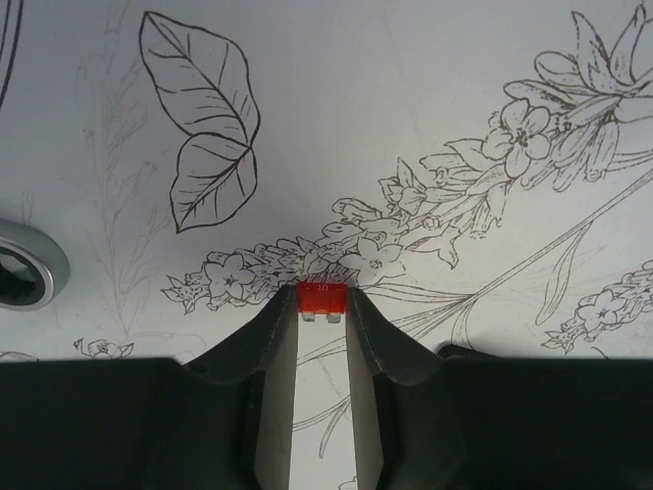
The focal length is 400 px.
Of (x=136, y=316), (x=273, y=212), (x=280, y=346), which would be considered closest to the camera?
(x=280, y=346)

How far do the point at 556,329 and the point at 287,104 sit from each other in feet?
0.450

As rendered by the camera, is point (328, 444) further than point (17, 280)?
Yes

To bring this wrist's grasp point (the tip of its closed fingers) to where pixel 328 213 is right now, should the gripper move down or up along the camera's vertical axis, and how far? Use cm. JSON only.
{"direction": "up", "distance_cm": 2.9}

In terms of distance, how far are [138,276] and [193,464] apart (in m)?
0.118

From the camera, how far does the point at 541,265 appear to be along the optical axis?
145mm

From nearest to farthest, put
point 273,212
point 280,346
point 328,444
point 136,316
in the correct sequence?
point 280,346, point 273,212, point 136,316, point 328,444

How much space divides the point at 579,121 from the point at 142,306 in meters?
0.164

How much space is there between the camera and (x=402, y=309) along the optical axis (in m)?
0.157

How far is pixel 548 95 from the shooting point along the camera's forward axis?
4.47 inches

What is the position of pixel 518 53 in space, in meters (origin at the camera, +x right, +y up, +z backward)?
(0.052, 0.053, -0.108)

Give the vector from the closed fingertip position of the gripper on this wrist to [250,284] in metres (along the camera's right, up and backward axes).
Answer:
(-0.023, 0.004, -0.001)

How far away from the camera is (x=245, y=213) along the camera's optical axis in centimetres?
13.5

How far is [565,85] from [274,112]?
83 mm

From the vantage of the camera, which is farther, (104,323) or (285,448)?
(104,323)

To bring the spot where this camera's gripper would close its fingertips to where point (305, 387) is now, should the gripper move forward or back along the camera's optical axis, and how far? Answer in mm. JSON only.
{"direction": "forward", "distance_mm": 32}

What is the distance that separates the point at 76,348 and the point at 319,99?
0.146 m

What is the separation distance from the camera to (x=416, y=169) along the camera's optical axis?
0.126m

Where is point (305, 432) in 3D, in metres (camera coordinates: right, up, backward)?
(-0.011, -0.093, -0.200)

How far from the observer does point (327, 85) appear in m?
0.113

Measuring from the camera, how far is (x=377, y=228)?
0.450ft

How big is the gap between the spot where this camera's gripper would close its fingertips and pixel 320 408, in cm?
7.2

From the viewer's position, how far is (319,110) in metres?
0.116

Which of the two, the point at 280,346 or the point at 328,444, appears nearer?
the point at 280,346

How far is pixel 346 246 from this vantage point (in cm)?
14.1

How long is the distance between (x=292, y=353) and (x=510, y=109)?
0.096 meters

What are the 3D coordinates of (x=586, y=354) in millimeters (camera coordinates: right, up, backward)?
(111, -46, -169)
